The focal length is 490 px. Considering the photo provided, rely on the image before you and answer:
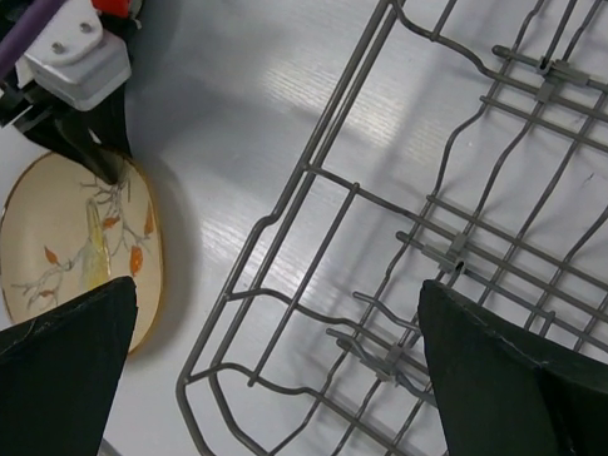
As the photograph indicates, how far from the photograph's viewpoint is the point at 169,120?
41.0 cm

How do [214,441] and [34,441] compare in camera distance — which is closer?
[34,441]

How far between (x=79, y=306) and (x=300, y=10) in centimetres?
31.3

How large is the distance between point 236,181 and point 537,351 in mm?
314

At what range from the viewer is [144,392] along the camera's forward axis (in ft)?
1.355

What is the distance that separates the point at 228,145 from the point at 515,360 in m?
0.328

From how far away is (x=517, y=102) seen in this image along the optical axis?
30.5cm

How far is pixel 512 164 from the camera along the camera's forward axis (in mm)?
305

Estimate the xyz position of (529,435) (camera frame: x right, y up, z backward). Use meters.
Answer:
(0.036, -0.033, -0.080)

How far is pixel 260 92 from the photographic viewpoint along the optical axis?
0.377 m

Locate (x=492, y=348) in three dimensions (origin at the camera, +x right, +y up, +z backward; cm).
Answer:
(3.6, -2.3, -9.4)

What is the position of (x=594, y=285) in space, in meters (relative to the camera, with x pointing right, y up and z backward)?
(0.166, -0.033, -0.283)

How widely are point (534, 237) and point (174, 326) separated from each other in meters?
0.276

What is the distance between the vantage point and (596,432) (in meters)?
0.062

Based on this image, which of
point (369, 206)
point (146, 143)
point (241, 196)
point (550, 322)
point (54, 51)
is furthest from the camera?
point (146, 143)

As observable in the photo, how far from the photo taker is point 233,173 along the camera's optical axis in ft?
1.259

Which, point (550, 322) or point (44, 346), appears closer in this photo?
point (44, 346)

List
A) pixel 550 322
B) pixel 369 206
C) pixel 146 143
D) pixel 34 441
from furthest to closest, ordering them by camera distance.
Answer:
pixel 146 143
pixel 369 206
pixel 550 322
pixel 34 441

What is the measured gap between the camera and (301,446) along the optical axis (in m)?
0.354

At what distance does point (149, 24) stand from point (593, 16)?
334 millimetres

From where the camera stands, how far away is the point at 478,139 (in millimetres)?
313

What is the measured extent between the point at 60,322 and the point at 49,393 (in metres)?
0.015

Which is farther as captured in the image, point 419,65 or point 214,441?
point 214,441
